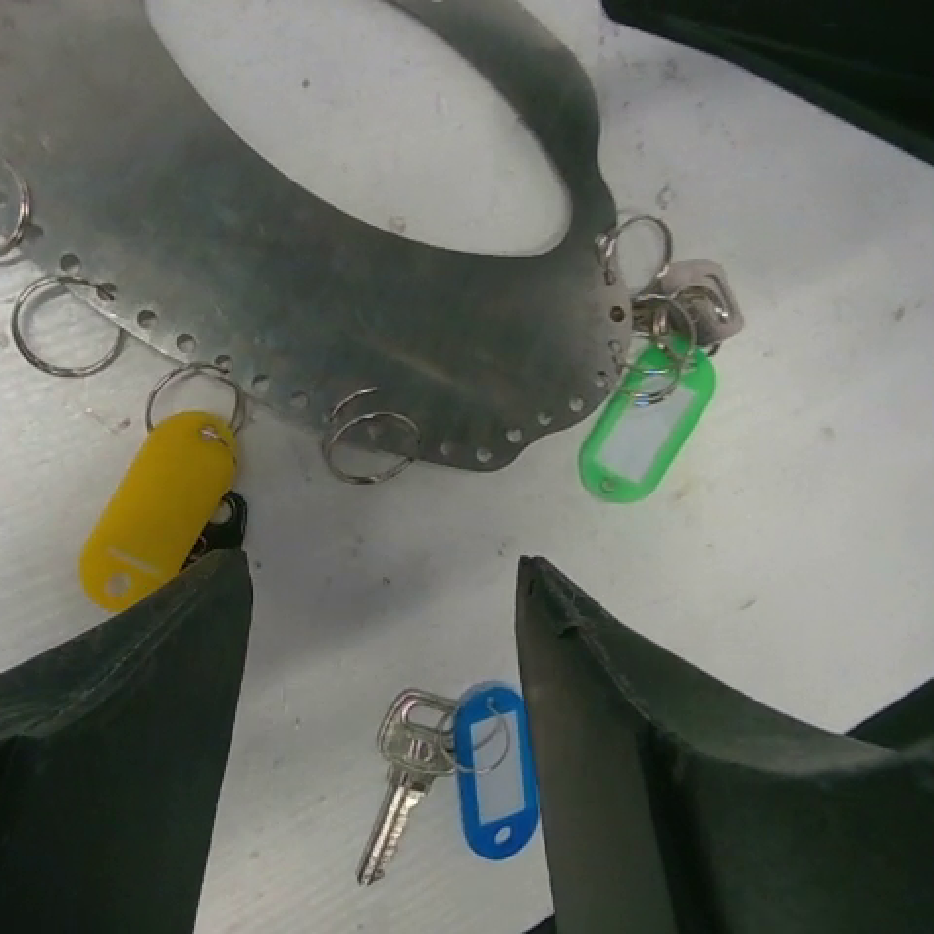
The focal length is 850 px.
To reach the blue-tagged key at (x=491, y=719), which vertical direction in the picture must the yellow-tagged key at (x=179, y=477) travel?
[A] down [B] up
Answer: A
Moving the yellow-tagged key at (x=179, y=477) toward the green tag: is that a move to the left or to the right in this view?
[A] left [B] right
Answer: B
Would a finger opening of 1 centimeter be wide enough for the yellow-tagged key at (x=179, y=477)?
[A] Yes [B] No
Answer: B
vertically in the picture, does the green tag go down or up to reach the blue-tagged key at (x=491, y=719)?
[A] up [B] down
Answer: B
